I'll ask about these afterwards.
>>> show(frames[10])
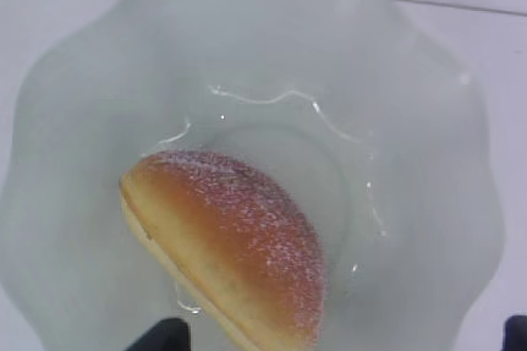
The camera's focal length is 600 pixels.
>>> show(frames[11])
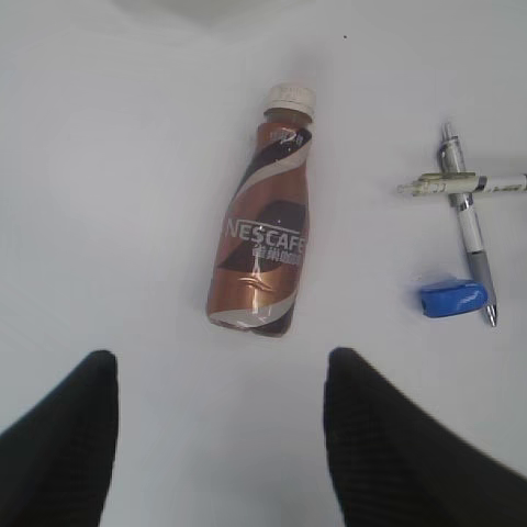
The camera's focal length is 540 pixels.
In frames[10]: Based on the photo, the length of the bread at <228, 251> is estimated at 102 mm.
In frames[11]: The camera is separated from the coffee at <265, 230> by 337 mm.
